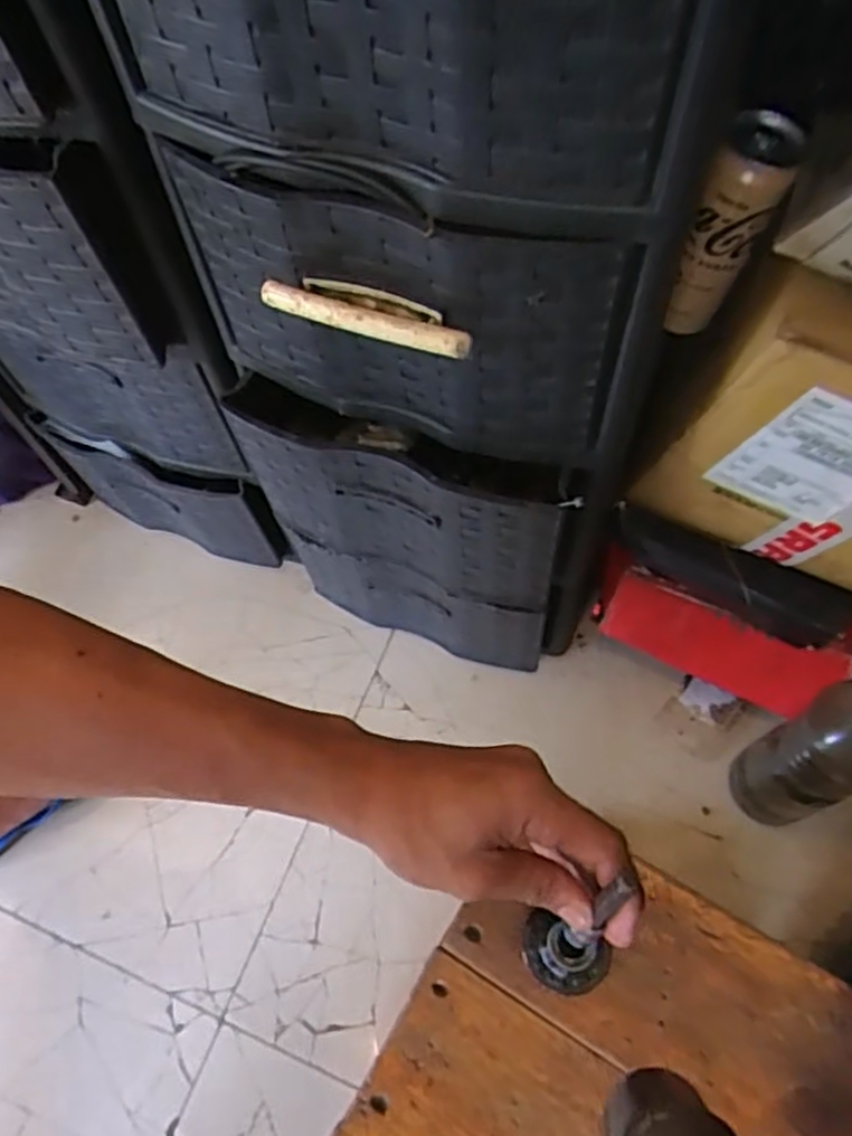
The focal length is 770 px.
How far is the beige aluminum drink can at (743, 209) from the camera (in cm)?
52.1
